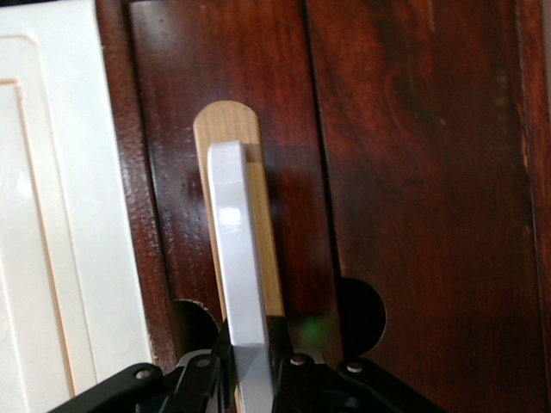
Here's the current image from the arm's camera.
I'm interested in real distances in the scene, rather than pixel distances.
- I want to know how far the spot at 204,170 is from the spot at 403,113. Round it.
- In the real scene, the spot at 204,170 and the spot at 403,113 are separated by 9 cm, point to point.
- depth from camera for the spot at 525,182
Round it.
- Seen from the camera, the spot at 525,182 lies at a depth of 15 cm.
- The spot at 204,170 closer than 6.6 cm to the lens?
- No
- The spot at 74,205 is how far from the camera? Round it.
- The spot at 74,205 appears at a camera distance of 15 cm.
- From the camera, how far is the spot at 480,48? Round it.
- The spot at 480,48 has a depth from the camera of 15 cm.
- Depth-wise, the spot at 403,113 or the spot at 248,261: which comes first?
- Of the spot at 403,113 and the spot at 248,261, the shallower in depth is the spot at 248,261.
